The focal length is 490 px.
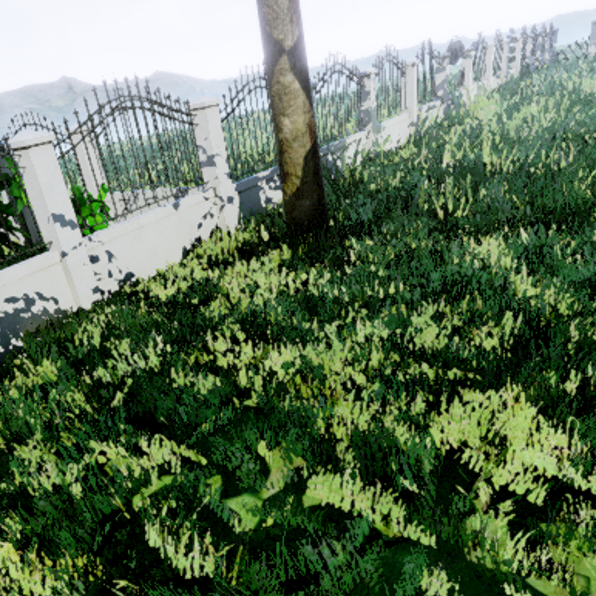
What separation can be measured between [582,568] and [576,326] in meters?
2.28

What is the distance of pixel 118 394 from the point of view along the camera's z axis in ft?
13.2

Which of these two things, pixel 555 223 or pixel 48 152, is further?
pixel 555 223

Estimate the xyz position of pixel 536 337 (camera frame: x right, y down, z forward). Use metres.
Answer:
(1.90, 0.36, 4.33)

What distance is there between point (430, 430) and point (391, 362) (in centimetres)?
100

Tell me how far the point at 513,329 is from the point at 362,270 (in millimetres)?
1714

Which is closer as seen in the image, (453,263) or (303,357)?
(303,357)

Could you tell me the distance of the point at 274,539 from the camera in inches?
118

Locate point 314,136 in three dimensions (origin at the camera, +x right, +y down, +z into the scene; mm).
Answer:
(160, -2103, 7079)

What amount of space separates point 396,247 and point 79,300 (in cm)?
421

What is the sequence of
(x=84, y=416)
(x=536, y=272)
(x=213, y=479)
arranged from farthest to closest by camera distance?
(x=536, y=272)
(x=84, y=416)
(x=213, y=479)

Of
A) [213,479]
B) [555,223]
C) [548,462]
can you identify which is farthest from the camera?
[555,223]

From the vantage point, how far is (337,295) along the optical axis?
225 inches

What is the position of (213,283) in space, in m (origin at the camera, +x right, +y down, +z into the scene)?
(-1.12, -0.17, 6.47)

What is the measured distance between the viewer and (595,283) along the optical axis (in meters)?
4.82

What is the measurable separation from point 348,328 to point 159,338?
1.89m

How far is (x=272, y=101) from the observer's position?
6.90 meters

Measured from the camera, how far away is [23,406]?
3.86 m

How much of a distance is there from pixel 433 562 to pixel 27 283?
5362mm

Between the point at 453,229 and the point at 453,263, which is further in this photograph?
the point at 453,229

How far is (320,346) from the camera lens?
14.9 ft

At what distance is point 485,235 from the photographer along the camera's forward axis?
21.8ft

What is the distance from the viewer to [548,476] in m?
3.10
